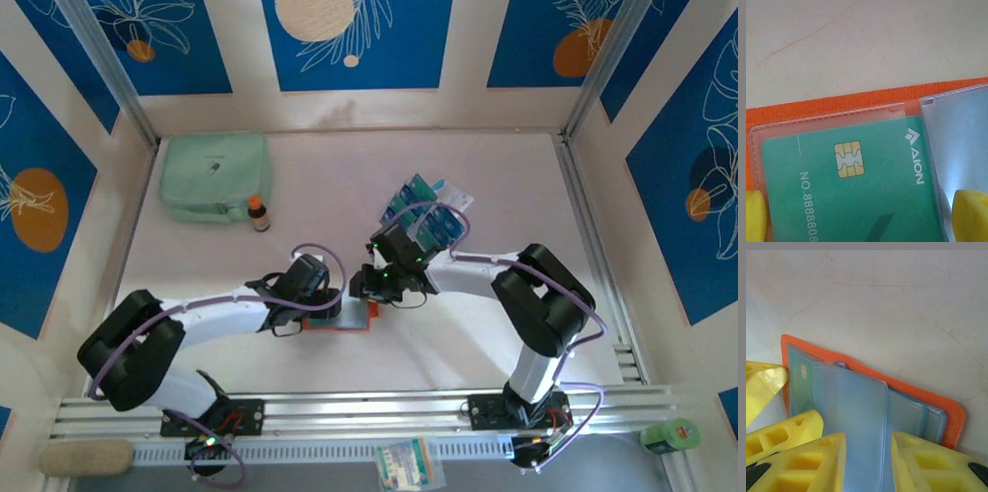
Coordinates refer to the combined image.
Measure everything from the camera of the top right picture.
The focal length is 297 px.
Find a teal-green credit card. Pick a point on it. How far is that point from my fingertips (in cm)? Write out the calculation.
Where the fingertips would meet: at (857, 205), depth ≈ 9.4 cm
Teal-green credit card: at (853, 201), depth ≈ 9.6 cm
Forward = object depth − fingertip depth = 9.6 − 9.4 = 0.2 cm
Right of the fingertips ≈ -0.2 cm
Down from the fingertips ≈ 0.0 cm
Distance = √(forward² + right² + down²) = √(0.2² + (-0.2)² + 0.0²) = 0.3 cm
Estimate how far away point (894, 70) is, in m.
0.11
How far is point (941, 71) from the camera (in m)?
0.11
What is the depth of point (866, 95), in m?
0.10
